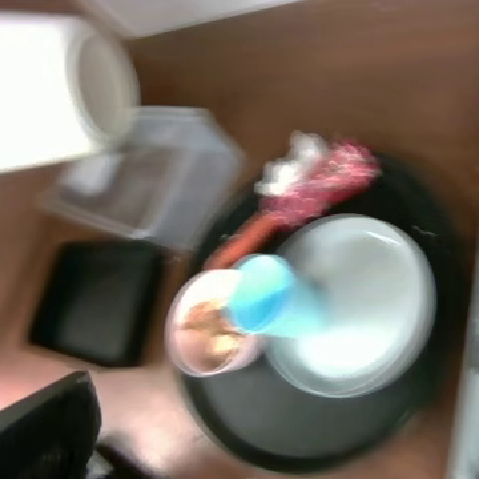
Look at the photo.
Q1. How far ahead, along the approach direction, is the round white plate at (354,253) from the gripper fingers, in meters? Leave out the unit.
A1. 0.350

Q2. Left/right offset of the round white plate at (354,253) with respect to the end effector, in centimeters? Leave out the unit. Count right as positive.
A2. +6.2

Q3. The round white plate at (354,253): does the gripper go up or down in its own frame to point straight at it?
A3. down

